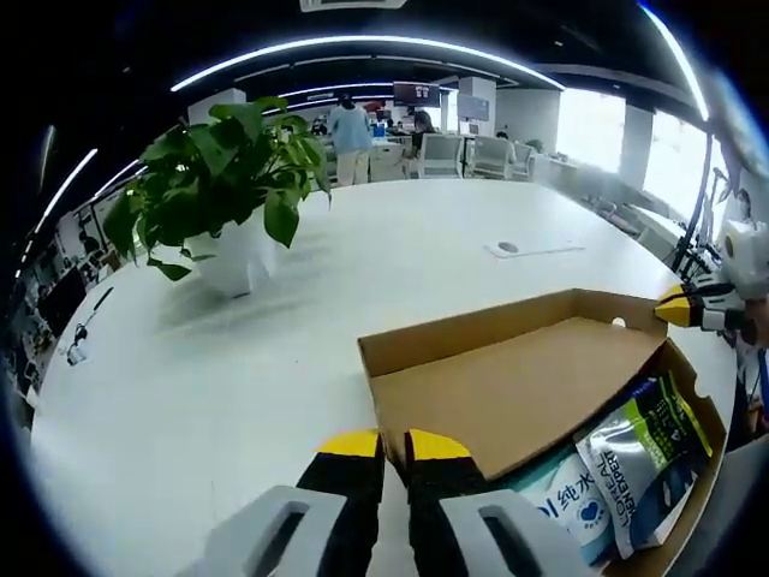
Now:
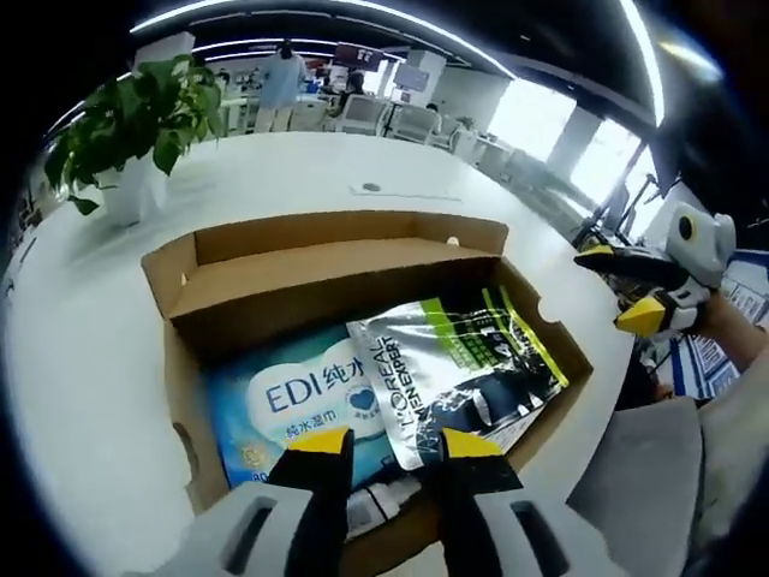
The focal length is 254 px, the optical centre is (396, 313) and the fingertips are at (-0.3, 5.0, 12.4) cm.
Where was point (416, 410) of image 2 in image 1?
[630, 511]
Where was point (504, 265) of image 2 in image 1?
[669, 346]
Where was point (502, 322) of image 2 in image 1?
[673, 407]
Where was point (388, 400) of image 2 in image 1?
[615, 510]
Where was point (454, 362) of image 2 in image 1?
[651, 460]
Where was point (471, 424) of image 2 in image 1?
[660, 510]
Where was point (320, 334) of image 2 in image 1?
[549, 459]
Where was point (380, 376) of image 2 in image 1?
[607, 490]
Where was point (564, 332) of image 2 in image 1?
[711, 405]
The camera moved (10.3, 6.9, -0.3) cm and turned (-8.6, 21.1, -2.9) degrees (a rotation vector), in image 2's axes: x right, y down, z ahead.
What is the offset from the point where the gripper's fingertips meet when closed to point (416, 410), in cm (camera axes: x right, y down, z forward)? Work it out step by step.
In image 1: (630, 511)
Lens distortion: too large to triangulate
Depth ~ 14.4 cm
Right of the camera ~ 1.2 cm
Down from the camera ~ 5.8 cm
From the fingertips = (right, down, depth) - fingertips = (1.2, 5.8, 14.4) - (-0.3, 5.0, 12.4) = (1.5, 0.8, 2.0) cm
Would the fingertips close on that exact spot? no
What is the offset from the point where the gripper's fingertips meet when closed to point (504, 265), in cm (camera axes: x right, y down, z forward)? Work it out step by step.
In image 1: (669, 346)
Lens distortion: too large to triangulate
Depth ~ 24.2 cm
Right of the camera ~ 11.2 cm
Down from the camera ~ -5.0 cm
From the fingertips = (right, down, depth) - fingertips = (11.2, -5.0, 24.2) - (-0.3, 5.0, 12.4) = (11.5, -10.0, 11.8) cm
Would the fingertips close on that exact spot? no
